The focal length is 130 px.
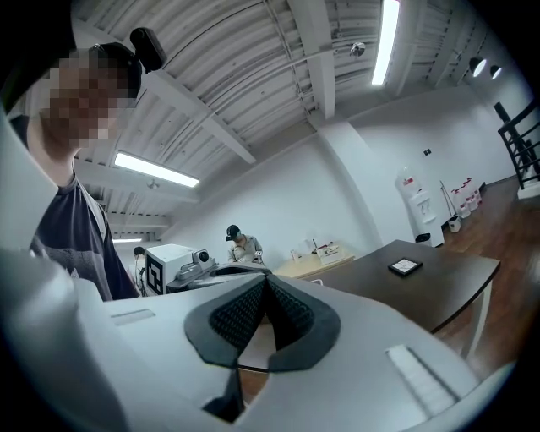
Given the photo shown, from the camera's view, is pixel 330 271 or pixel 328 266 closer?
pixel 330 271

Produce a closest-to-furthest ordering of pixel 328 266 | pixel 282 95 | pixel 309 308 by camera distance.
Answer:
pixel 309 308, pixel 328 266, pixel 282 95

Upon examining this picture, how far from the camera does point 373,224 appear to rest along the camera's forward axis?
158.2 centimetres

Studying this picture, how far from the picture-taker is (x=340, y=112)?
6.067ft

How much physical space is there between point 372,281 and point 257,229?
2.057m

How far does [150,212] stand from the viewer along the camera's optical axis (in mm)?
2797

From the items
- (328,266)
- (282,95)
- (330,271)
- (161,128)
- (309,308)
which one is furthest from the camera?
(282,95)

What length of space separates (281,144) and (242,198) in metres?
1.312

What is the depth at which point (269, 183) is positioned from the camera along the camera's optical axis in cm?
237.2

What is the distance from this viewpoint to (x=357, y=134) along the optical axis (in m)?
1.610

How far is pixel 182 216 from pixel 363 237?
412.2 cm

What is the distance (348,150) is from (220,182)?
99.36 inches

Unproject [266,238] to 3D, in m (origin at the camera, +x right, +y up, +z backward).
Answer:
(-0.062, -0.423, -2.335)

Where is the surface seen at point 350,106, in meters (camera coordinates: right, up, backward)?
(1.574, 2.111, -1.770)

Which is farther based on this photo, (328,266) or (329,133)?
(329,133)

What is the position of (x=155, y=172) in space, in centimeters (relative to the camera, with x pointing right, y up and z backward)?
(-142.4, 54.2, -122.1)

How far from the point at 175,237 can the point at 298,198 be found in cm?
367.5

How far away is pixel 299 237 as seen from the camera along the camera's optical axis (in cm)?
213.3

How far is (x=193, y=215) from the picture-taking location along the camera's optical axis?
10.017ft

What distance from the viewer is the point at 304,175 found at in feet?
7.064

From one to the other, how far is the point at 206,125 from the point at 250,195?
1.465 meters

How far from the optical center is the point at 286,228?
2215mm
